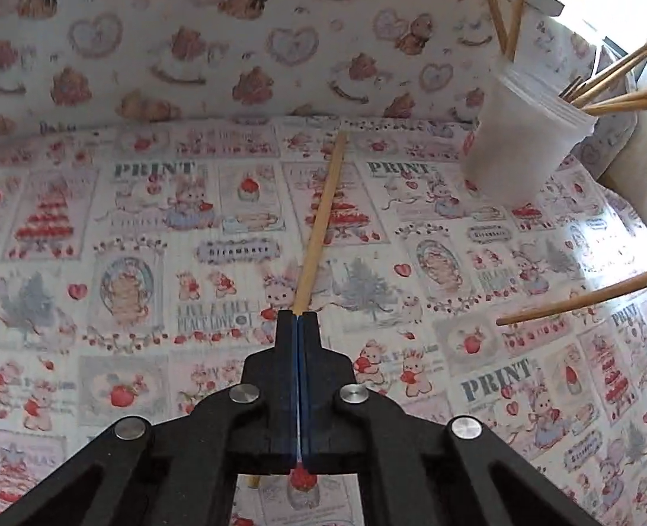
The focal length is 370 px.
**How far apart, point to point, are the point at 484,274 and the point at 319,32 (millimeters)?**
around 196mm

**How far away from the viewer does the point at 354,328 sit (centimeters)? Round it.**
around 18cm

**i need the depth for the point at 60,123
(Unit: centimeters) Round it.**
around 20cm

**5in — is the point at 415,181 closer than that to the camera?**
no

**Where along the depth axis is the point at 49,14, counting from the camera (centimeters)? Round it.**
around 13cm

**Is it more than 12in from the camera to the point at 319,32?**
no

